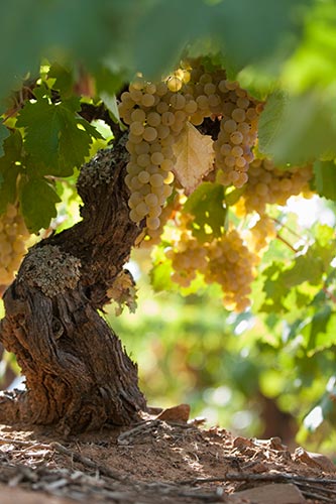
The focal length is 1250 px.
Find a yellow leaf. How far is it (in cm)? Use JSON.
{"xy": [193, 157], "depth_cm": 143.8}
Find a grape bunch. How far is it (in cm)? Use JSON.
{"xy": [170, 122], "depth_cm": 138.0}
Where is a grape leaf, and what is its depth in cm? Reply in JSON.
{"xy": [56, 135], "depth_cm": 144.6}
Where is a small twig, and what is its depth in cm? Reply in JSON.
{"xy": [88, 462], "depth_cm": 130.6}
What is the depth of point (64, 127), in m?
1.459
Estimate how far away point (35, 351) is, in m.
1.463
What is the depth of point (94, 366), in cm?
149.1
